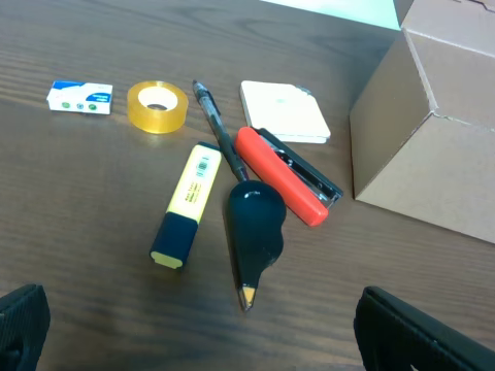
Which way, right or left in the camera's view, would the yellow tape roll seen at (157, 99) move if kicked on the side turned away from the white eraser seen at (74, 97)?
Left

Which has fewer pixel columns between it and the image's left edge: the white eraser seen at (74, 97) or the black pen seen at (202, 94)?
The white eraser

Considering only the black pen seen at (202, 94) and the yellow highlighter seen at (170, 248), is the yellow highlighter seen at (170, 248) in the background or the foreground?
The foreground

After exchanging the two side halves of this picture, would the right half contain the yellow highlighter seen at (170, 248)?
Yes

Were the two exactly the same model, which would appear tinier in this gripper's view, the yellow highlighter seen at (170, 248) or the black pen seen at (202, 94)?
The black pen

